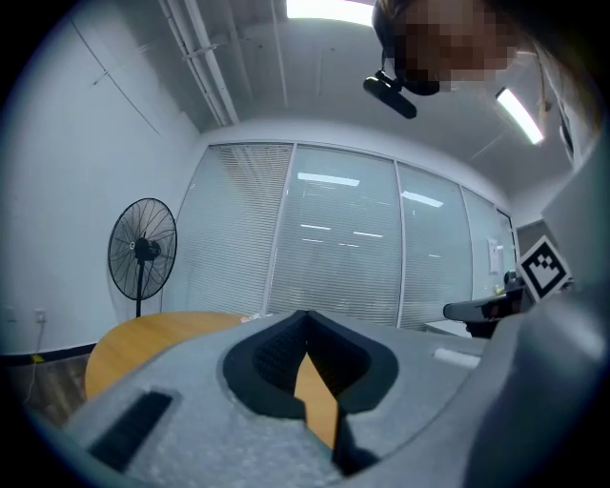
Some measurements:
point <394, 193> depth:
49.4 inches.
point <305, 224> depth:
46.0 inches.
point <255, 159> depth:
51.5 inches.
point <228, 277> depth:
41.7 inches.
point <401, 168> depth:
52.6 inches.
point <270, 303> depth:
40.5 inches.
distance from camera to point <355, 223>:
46.3 inches.
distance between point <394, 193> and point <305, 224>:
37.3 inches.
